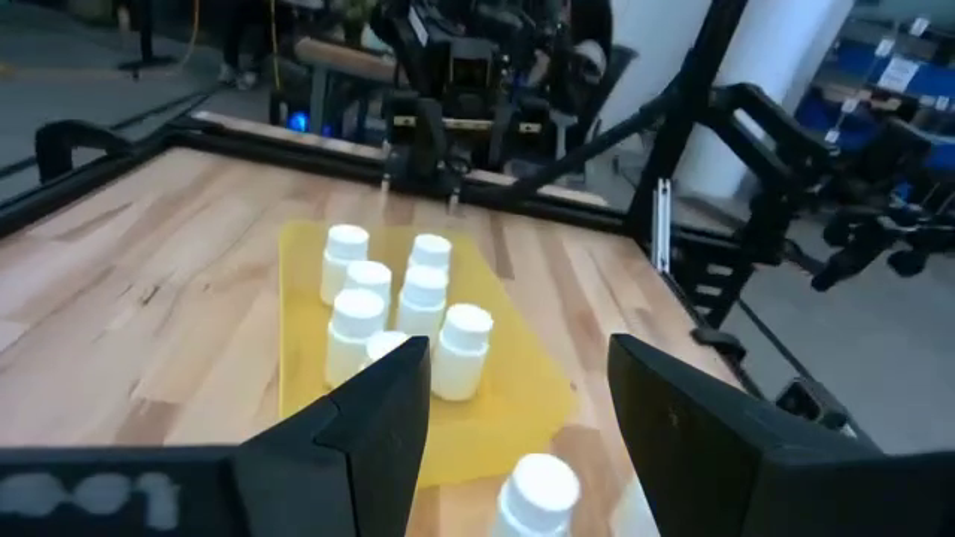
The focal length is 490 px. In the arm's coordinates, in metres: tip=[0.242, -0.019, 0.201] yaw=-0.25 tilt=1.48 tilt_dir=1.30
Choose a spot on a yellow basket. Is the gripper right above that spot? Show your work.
Yellow basket: at (496, 427)
Spot straight below the gripper: below the picture
Offset right in the picture ≈ 0.034 m
Offset up in the picture ≈ 0.136 m
Picture right, in the arm's axes = (cos(yaw), sin(yaw)) = (cos(-0.25), sin(-0.25)) = (0.969, -0.247)
Picture up, in the arm's axes = (-sin(yaw), cos(yaw)) = (0.247, 0.969)
Move = offset right × picture right + offset up × picture up = 0.034 × (0.969, -0.247) + 0.136 × (0.247, 0.969) = (0.067, 0.123) m
New position = tip + move = (0.242, -0.019) + (0.067, 0.123) = (0.309, 0.104) m
Length of the move = √(0.067² + 0.123²) = 0.140 m
Lined up (within 0.02 m)? 0.140 ≥ 0.02, so no
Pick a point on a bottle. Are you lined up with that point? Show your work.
Bottle: at (455, 364)
Spot straight below the gripper: below the picture
Offset right in the picture ≈ 0.008 m
Offset up in the picture ≈ 0.212 m
Picture right, in the arm's axes = (cos(yaw), sin(yaw)) = (cos(-0.25), sin(-0.25)) = (0.969, -0.247)
Picture up, in the arm's axes = (-sin(yaw), cos(yaw)) = (0.247, 0.969)
Move = offset right × picture right + offset up × picture up = 0.008 × (0.969, -0.247) + 0.212 × (0.247, 0.969) = (0.060, 0.203) m
New position = tip + move = (0.242, -0.019) + (0.060, 0.203) = (0.302, 0.184) m
Length of the move = √(0.060² + 0.203²) = 0.212 m
Lined up (within 0.02 m)? 0.212 ≥ 0.02, so no
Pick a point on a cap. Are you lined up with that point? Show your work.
Cap: at (346, 245)
Spot straight below the gripper: below the picture
Offset right in the picture ≈ -0.102 m
Offset up in the picture ≈ 0.304 m
Picture right, in the arm's axes = (cos(yaw), sin(yaw)) = (cos(-0.25), sin(-0.25)) = (0.969, -0.247)
Picture up, in the arm's axes = (-sin(yaw), cos(yaw)) = (0.247, 0.969)
Move = offset right × picture right + offset up × picture up = -0.102 × (0.969, -0.247) + 0.304 × (0.247, 0.969) = (-0.024, 0.320) m
New position = tip + move = (0.242, -0.019) + (-0.024, 0.320) = (0.218, 0.301) m
Length of the move = √((-0.024)² + 0.320²) = 0.321 m
Lined up (within 0.02 m)? 0.321 ≥ 0.02, so no
